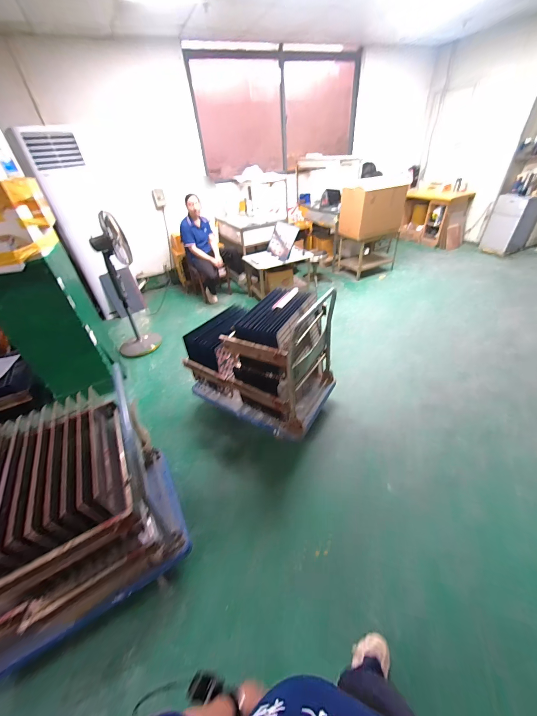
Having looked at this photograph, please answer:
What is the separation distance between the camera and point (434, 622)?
1.03 m

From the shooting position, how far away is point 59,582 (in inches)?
33.97

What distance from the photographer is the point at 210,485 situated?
1.46 meters

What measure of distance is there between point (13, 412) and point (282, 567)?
199.5 cm

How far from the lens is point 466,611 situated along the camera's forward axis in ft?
3.46

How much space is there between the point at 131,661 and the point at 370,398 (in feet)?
5.68

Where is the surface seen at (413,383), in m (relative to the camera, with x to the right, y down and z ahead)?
(1.059, 0.184, 1.965)

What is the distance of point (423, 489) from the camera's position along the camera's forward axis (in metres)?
1.41

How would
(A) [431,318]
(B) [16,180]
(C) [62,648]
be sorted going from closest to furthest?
(C) [62,648] → (B) [16,180] → (A) [431,318]

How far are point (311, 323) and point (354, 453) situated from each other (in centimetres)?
77.3

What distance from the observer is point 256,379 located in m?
1.47

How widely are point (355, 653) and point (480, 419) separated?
4.680 feet

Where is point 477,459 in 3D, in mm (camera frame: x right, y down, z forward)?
(1210, 588, 1559)

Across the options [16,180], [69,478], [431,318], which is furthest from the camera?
[431,318]

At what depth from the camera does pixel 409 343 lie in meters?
2.28

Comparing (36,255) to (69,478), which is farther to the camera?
(36,255)

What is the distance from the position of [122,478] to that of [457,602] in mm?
1391

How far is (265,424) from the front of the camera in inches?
63.53

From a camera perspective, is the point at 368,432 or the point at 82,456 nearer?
the point at 82,456

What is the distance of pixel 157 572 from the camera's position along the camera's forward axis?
1.07m

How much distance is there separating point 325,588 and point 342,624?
11.7 centimetres

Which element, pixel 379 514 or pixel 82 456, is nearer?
pixel 82 456

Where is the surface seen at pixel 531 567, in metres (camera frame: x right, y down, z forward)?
(1.111, 0.888, 1.136)
